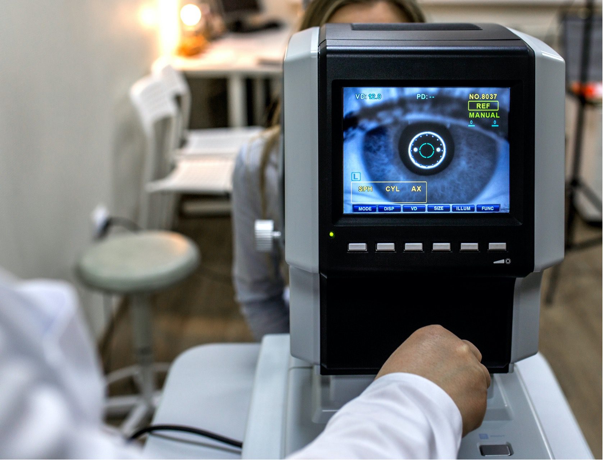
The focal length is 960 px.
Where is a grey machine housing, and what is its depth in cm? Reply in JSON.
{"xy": [324, 188], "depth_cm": 71.3}
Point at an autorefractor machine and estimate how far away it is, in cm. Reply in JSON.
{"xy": [416, 217], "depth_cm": 72.5}
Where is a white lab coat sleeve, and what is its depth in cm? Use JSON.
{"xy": [391, 423], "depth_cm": 63.6}
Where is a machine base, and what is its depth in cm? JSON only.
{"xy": [300, 410], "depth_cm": 78.4}
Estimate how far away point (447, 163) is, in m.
0.722
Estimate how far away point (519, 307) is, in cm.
75.0
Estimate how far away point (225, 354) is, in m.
1.055
